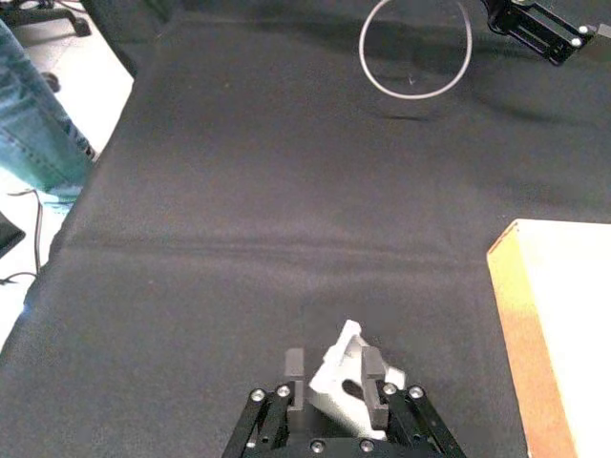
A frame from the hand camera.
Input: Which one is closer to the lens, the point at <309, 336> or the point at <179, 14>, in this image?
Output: Between the point at <309, 336> and the point at <179, 14>, the one that comes first in depth is the point at <309, 336>.
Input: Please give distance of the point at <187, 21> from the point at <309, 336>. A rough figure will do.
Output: The segment joining the point at <187, 21> and the point at <309, 336> has a length of 0.34 metres.
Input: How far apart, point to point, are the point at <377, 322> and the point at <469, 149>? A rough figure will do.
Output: The distance of the point at <377, 322> from the point at <469, 149> is about 0.17 metres.
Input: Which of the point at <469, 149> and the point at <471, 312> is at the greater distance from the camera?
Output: Measured from the camera, the farther of the point at <469, 149> and the point at <471, 312> is the point at <469, 149>.
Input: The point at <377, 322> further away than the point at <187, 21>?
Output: nope
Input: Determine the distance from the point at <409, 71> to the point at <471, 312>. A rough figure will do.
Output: Measured point to point, the point at <409, 71> and the point at <471, 312> are 0.23 metres apart.
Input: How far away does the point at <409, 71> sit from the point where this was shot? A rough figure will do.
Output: From the lens, the point at <409, 71> is about 0.34 metres away.
